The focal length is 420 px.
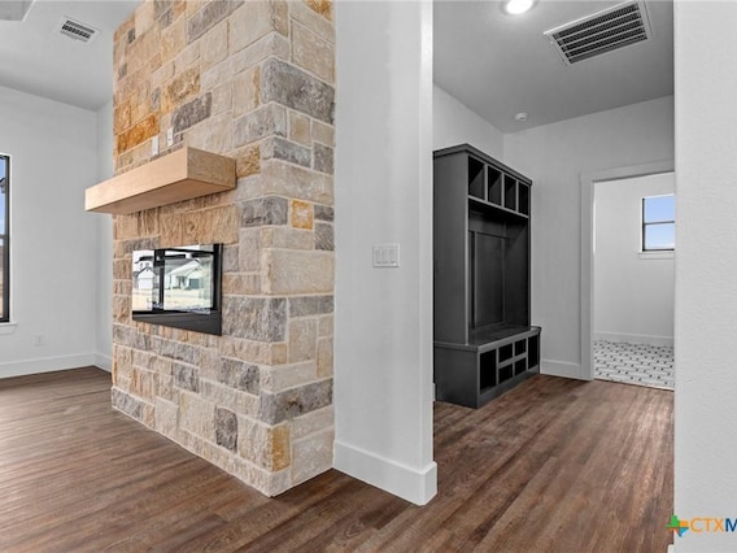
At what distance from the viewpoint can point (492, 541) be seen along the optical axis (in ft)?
5.24

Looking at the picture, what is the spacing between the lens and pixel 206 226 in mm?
2312

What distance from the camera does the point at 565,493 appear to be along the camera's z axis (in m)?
1.97

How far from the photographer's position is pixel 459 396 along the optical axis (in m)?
3.32

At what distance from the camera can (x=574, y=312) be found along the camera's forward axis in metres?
4.37

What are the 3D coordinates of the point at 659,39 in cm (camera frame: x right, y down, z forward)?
(205, -167, 299)

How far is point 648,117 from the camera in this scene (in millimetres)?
4012

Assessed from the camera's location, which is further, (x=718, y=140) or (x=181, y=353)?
(x=181, y=353)

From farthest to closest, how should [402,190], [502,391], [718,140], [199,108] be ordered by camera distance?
[502,391]
[199,108]
[402,190]
[718,140]

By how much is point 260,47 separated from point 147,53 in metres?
1.36

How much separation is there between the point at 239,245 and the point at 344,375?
855mm

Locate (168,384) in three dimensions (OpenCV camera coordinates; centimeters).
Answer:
(-123, 67, 255)

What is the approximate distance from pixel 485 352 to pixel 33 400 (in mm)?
3707

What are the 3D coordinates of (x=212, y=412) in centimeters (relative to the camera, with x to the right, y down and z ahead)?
(-83, 72, 222)

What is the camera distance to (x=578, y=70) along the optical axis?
348 cm

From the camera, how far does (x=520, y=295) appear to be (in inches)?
181

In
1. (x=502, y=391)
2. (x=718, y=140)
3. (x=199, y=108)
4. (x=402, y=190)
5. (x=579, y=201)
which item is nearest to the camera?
(x=718, y=140)

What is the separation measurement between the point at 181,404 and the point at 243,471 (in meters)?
0.67

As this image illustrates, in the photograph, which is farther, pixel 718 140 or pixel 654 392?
pixel 654 392

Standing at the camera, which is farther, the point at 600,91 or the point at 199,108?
the point at 600,91

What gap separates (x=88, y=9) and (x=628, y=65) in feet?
13.4

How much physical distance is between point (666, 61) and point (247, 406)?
3.89 metres

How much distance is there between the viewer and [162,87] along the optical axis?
2671 millimetres
